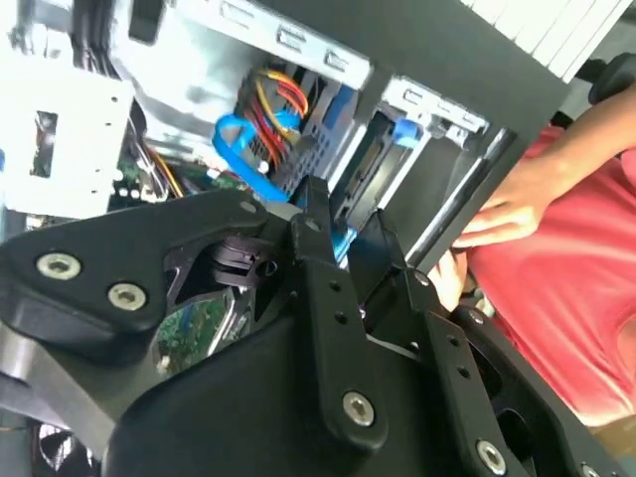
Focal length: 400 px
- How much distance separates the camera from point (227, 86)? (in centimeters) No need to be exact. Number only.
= 32
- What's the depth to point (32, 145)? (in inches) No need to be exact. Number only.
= 5
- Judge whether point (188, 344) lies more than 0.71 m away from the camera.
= no
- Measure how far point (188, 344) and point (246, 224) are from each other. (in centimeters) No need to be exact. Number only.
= 37
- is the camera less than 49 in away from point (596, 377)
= yes
